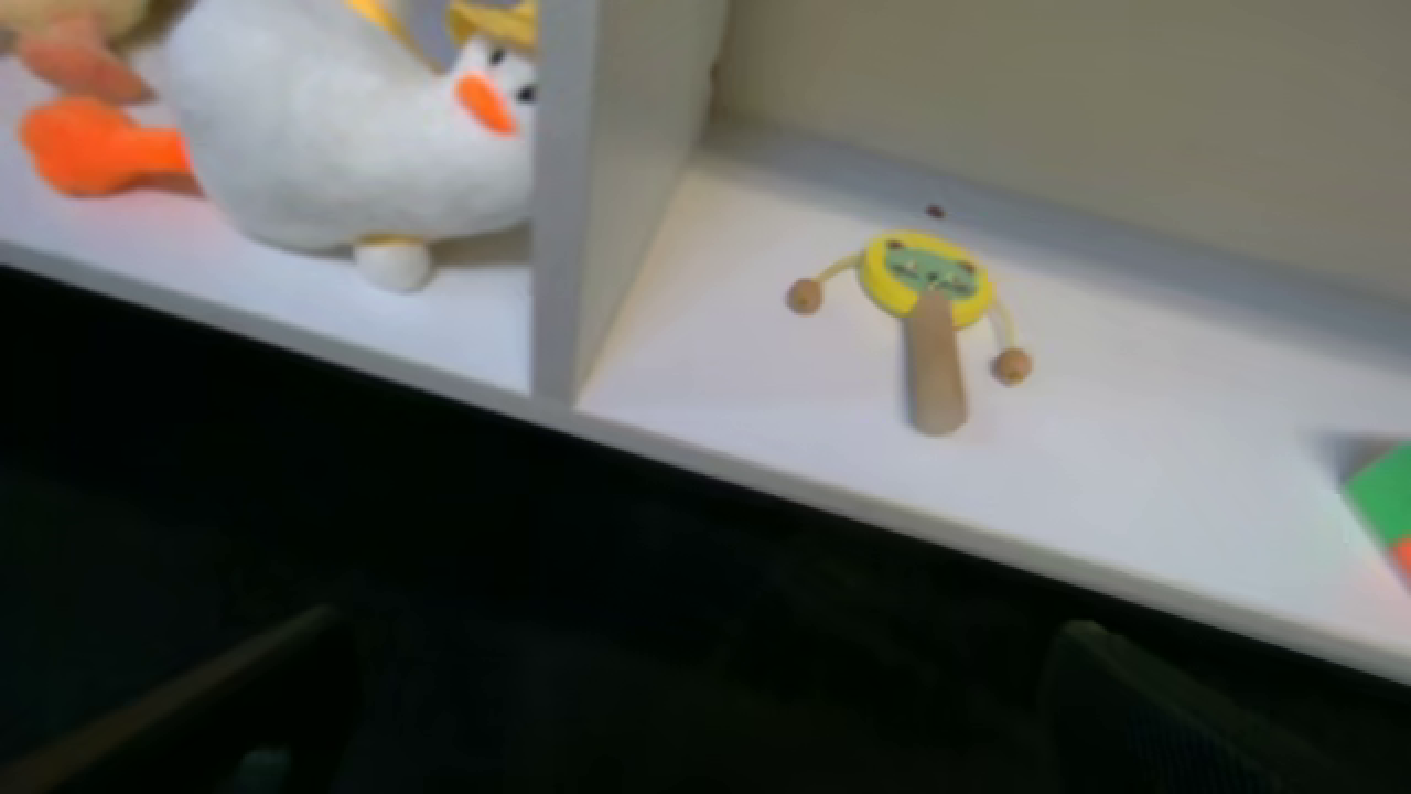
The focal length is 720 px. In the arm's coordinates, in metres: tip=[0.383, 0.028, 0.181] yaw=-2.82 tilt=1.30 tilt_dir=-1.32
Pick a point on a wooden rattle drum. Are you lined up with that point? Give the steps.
Wooden rattle drum: at (927, 309)
Going straight down, the gripper lands: below the picture
Gap right in the picture ~ 0.104 m
Gap up in the picture ~ 0.189 m
Picture right, in the arm's axes = (cos(yaw), sin(yaw)) = (cos(-2.82), sin(-2.82)) = (-0.949, -0.316)
Picture up, in the arm's axes = (-sin(yaw), cos(yaw)) = (0.316, -0.949)
Move = gap right * picture right + gap up * picture up = 0.104 * (-0.949, -0.316) + 0.189 * (0.316, -0.949) = (-0.039, -0.212) m
Goal = tip + move = (0.383, 0.028) + (-0.039, -0.212) = (0.344, -0.184) m
Distance to move = sqrt((-0.039)**2 + (-0.212)**2) = 0.216 m
Lined up (within 0.02 m)? 0.216 >= 0.02, so no
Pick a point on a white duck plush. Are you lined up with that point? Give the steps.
White duck plush: at (331, 133)
Going straight down, the gripper lands: below the picture
Gap right in the picture ~ -0.116 m
Gap up in the picture ~ 0.158 m
Picture right, in the arm's axes = (cos(yaw), sin(yaw)) = (cos(-2.82), sin(-2.82)) = (-0.949, -0.316)
Picture up, in the arm's axes = (-sin(yaw), cos(yaw)) = (0.316, -0.949)
Move = gap right * picture right + gap up * picture up = -0.116 * (-0.949, -0.316) + 0.158 * (0.316, -0.949) = (0.160, -0.113) m
Goal = tip + move = (0.383, 0.028) + (0.160, -0.113) = (0.543, -0.085) m
Distance to move = sqrt(0.160**2 + (-0.113)**2) = 0.196 m
Lined up (within 0.02 m)? 0.196 >= 0.02, so no
